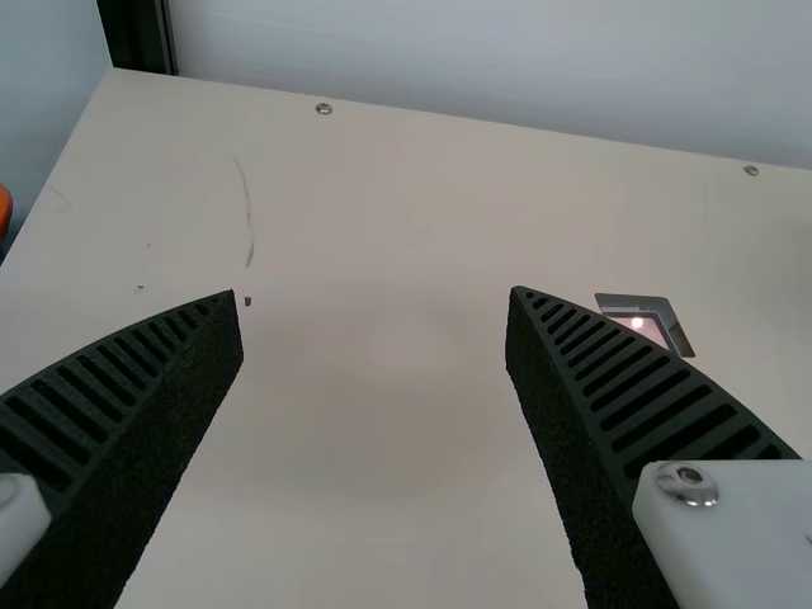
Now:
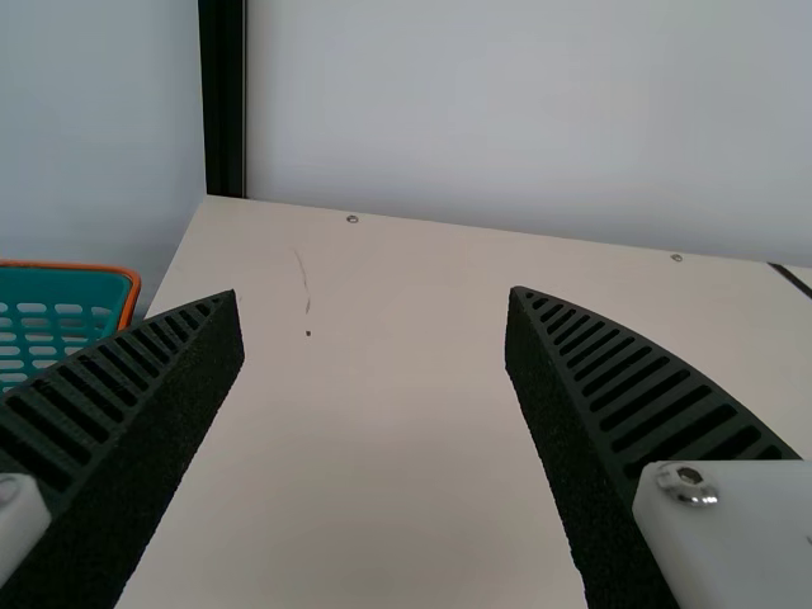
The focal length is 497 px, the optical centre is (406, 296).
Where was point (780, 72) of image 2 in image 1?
out of view
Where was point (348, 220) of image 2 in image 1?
[317, 110]
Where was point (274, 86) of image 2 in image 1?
out of view
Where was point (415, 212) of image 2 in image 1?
[410, 96]
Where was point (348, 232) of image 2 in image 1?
[314, 131]
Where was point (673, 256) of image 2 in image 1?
[746, 168]
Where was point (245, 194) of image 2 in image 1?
[170, 65]
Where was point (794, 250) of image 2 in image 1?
out of view
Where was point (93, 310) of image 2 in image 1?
out of view
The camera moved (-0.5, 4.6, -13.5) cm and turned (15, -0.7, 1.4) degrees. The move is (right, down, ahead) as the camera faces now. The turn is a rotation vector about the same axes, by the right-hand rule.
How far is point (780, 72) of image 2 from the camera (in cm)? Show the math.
In image 1: out of view, so can't triangulate
Depth ≈ 56.8 cm
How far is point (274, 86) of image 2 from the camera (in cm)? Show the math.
In image 1: out of view, so can't triangulate
Depth ≈ 53.1 cm
